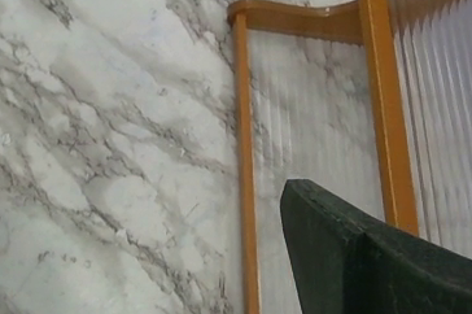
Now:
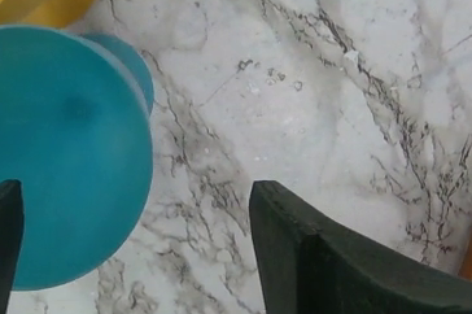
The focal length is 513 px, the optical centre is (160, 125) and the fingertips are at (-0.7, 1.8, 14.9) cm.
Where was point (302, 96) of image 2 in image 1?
[92, 271]
